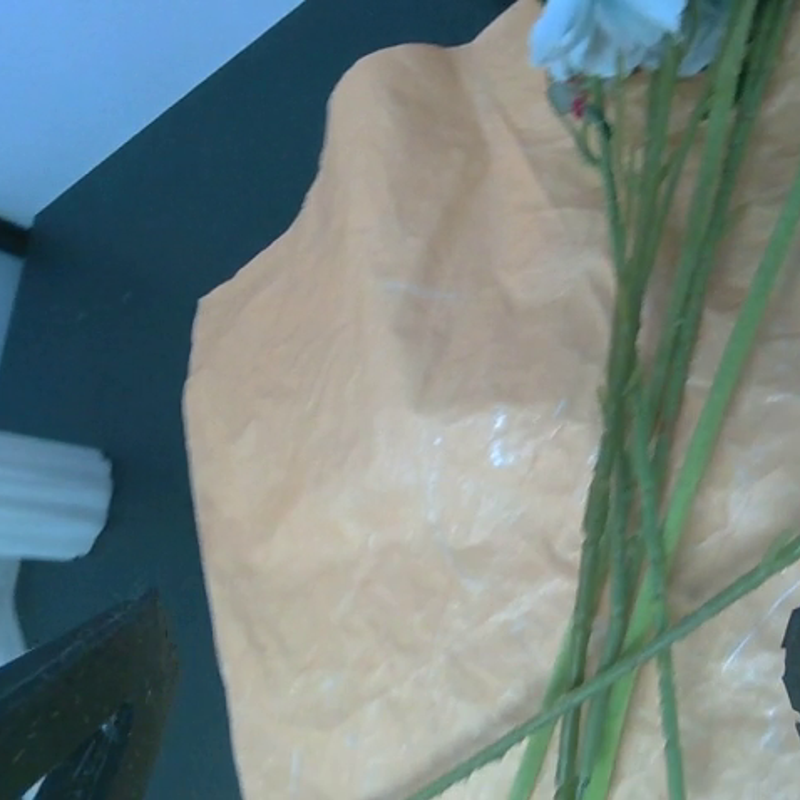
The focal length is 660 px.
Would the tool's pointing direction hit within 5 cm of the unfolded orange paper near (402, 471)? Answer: no
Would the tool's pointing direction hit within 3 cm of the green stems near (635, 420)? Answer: no
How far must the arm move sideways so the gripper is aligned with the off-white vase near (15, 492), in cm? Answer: Estimate: 30.0 cm to the left.
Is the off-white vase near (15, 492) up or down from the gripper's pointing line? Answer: You'd move down.
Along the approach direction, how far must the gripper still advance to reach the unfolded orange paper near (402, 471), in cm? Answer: Still 17.4 cm.
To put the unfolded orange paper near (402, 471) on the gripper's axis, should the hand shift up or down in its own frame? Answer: Move the gripper down.
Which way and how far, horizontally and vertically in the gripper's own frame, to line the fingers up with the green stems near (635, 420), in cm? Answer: Move 5.5 cm to the right and 3.3 cm down.
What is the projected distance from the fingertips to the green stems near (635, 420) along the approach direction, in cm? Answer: About 13.2 cm.
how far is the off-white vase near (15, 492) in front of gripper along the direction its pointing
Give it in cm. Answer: 28.0 cm along the approach axis.
